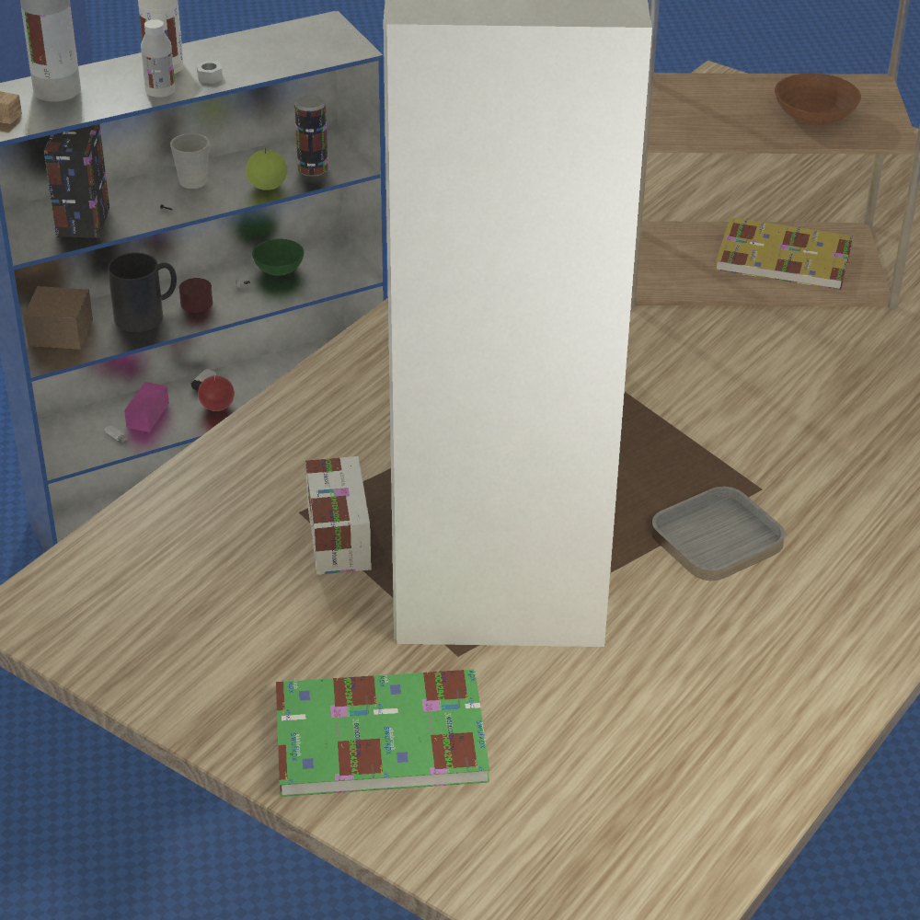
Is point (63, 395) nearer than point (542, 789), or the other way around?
point (542, 789)

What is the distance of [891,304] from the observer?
2696 mm

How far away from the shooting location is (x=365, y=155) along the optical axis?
3.433 m

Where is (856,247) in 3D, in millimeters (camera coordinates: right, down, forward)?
(572, -307, 2812)

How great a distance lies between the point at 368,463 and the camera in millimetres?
2428

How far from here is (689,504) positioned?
7.726 feet

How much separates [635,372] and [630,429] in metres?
0.124

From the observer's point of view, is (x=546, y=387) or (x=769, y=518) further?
(x=769, y=518)

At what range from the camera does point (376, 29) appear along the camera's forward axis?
209.42 inches

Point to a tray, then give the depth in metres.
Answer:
[718,533], 2.326 metres

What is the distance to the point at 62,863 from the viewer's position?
121.02 inches

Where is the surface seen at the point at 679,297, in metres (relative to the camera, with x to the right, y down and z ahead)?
(0.304, -0.225, 2.707)

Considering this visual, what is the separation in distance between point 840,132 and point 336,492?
33.85 inches

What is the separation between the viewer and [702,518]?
2.346m

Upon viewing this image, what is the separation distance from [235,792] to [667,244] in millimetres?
1162

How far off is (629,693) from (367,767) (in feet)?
1.011

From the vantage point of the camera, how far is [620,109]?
1.755m

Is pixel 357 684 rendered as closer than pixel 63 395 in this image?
Yes
